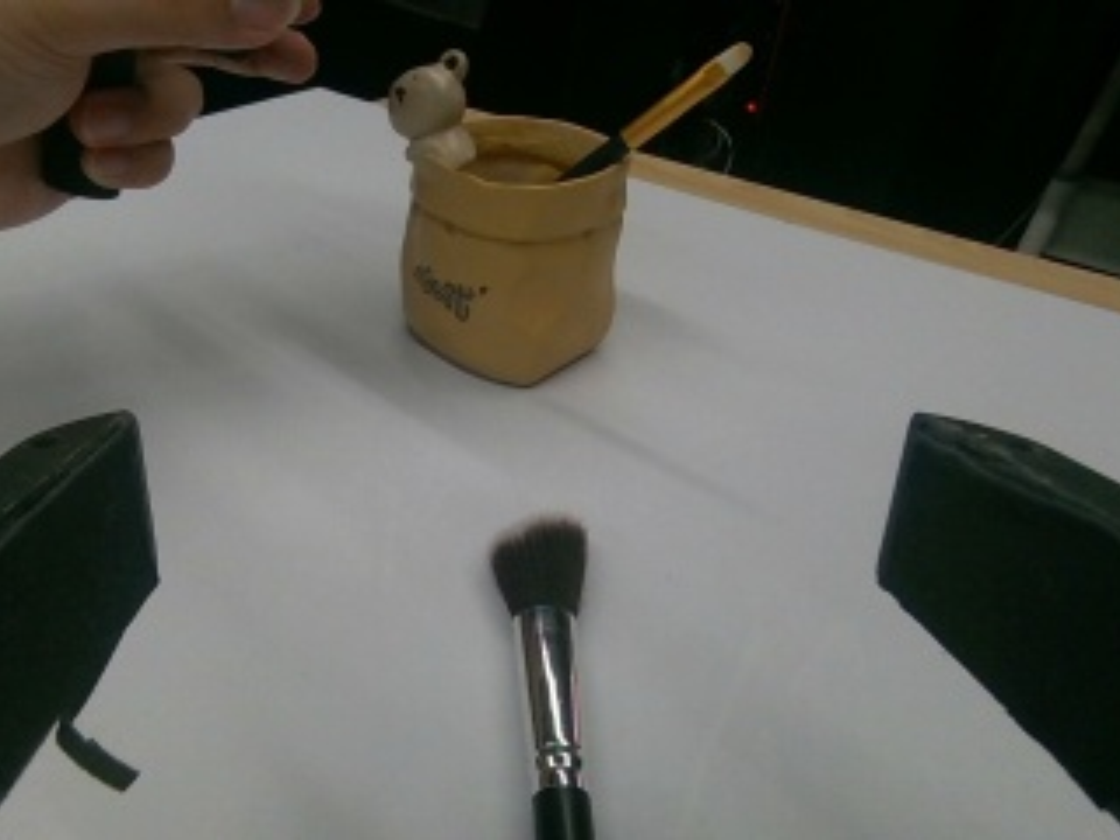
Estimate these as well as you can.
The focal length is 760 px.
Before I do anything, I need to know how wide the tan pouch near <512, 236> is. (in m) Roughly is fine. 0.08 m
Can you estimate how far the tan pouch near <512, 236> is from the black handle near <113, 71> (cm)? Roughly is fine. 13 cm
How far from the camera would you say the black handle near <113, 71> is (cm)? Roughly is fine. 22 cm
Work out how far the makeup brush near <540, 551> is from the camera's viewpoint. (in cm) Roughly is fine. 20 cm
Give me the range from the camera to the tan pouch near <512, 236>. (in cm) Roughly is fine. 25 cm
